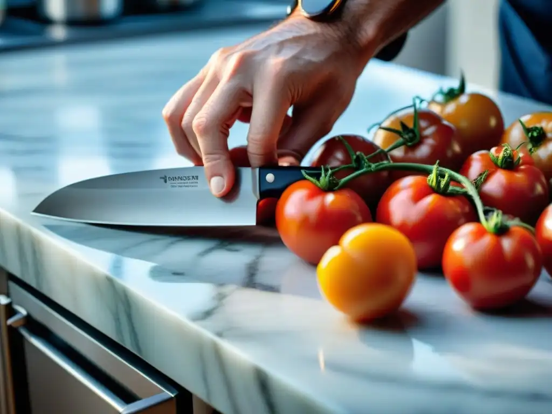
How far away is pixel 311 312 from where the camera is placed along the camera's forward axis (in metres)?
0.72

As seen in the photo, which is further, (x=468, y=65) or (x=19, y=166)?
(x=468, y=65)

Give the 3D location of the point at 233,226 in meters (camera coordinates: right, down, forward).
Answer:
(-0.05, 0.02, 0.93)

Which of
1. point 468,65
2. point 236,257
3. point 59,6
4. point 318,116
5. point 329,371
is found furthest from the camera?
point 468,65

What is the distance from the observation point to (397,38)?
52.1 inches

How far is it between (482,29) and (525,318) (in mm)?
2430

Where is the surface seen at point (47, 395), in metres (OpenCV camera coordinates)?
(-0.27, 0.22, 0.95)

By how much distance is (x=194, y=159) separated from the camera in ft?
3.38

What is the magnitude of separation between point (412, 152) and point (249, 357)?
0.38 m

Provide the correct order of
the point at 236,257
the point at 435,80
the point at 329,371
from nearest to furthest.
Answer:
the point at 329,371 → the point at 236,257 → the point at 435,80

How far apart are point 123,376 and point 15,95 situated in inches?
33.7

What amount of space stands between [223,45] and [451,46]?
1.40 metres

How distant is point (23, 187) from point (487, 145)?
61cm

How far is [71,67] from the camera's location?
5.74 feet

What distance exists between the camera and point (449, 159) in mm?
936

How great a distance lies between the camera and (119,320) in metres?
0.78

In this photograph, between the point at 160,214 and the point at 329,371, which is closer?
the point at 329,371

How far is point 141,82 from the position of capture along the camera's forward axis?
1.64 metres

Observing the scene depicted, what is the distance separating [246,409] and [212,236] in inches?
11.0

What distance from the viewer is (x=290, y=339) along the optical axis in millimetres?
670

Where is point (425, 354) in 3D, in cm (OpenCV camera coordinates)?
(12, 12, 65)

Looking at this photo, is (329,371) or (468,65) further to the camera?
(468,65)

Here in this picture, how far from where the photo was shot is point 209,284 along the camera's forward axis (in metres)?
0.77
